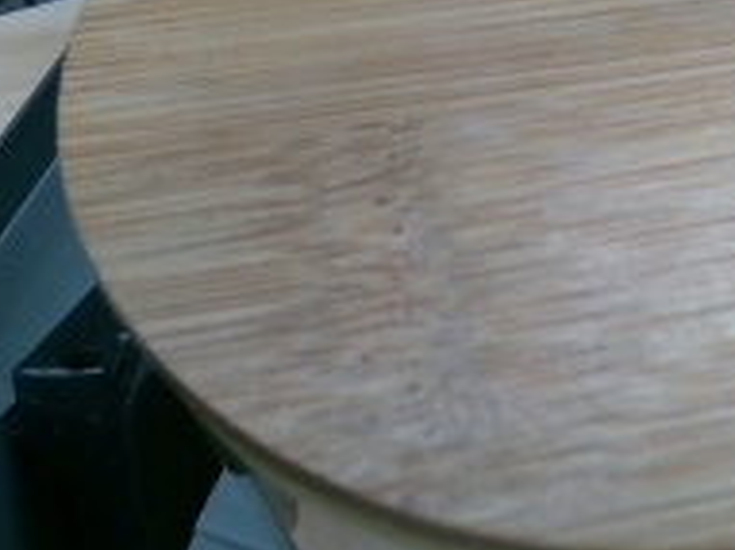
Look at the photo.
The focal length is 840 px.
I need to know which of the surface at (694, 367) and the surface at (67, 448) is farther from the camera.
The surface at (67, 448).
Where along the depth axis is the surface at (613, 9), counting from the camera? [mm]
59 millimetres.
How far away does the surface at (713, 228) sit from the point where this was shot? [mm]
50 millimetres.
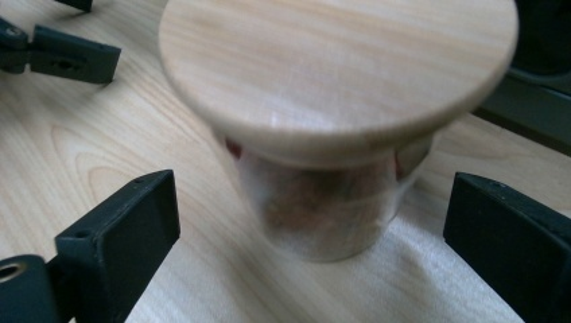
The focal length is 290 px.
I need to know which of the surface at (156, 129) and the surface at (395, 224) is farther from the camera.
The surface at (156, 129).
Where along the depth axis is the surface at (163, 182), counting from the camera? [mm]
84 millimetres.
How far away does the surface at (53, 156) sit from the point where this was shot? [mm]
152 millimetres.
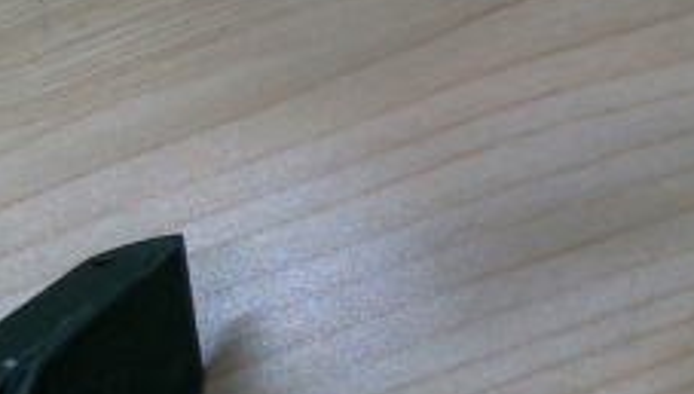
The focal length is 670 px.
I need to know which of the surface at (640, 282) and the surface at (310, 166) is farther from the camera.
The surface at (310, 166).
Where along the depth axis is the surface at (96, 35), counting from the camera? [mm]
174 millimetres.
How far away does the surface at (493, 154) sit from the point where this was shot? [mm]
139 millimetres.
